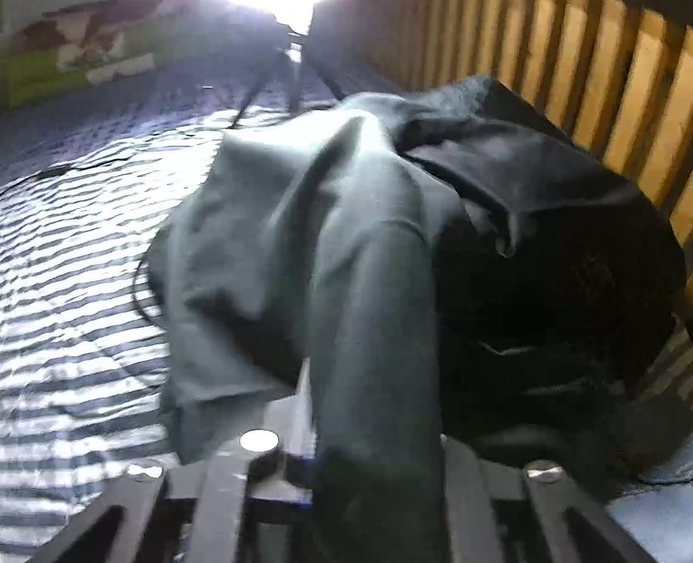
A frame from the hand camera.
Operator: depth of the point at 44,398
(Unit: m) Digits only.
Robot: 0.214
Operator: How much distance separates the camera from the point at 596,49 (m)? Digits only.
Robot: 0.284
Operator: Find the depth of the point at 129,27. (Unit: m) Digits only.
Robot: 0.855
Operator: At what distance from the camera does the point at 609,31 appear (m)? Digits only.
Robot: 0.256
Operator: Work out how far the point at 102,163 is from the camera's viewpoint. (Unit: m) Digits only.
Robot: 0.460
